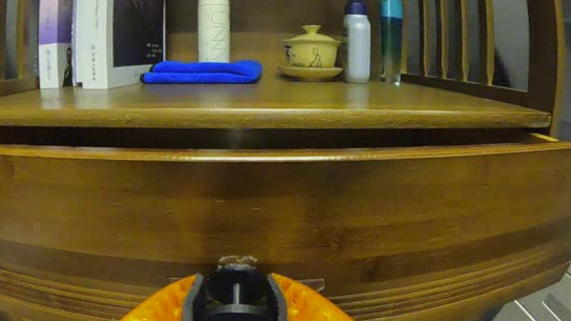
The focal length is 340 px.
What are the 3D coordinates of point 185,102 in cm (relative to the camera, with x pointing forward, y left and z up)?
(24.2, 7.3, 4.9)

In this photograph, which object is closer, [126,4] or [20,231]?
[20,231]

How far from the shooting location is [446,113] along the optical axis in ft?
0.754

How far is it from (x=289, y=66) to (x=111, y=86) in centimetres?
23.0

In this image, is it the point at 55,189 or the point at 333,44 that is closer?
the point at 55,189

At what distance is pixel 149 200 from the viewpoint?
142 millimetres

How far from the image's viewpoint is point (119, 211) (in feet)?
0.469

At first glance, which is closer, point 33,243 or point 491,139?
point 33,243

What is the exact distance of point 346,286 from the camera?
171 mm

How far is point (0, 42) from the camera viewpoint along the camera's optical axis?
25.5 cm

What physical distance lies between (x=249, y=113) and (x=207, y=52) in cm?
26.0

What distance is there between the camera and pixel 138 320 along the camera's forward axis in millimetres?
100

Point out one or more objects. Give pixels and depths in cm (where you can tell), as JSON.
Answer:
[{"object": "dark knob", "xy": [236, 306]}, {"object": "folded blue cloth", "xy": [203, 73], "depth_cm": 38.7}, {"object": "teal bottle", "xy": [391, 38], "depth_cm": 45.5}, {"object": "drawer", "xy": [236, 213], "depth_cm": 14.8}, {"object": "small lidded cup", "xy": [310, 46], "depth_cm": 41.8}, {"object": "countertop", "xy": [393, 111], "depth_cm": 22.5}]

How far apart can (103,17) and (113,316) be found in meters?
0.327

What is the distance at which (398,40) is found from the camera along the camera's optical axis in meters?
0.457

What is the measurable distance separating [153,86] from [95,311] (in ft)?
0.917

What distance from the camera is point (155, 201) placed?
0.143m

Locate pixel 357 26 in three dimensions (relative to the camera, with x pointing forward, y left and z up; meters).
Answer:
(0.415, -0.099, 0.197)
